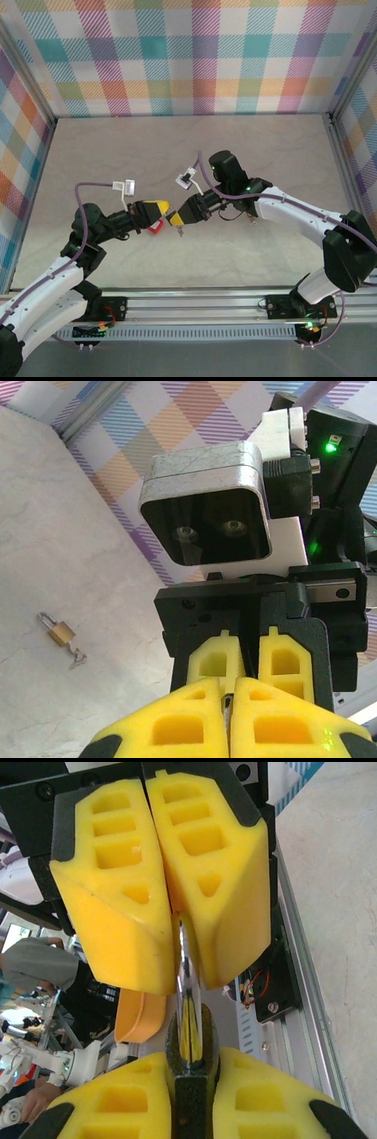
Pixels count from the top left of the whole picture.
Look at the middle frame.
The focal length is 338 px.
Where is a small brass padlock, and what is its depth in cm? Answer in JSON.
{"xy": [59, 632], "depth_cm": 39.7}
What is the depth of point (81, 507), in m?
0.65
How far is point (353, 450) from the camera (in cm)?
18.4
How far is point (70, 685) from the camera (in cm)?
37.5
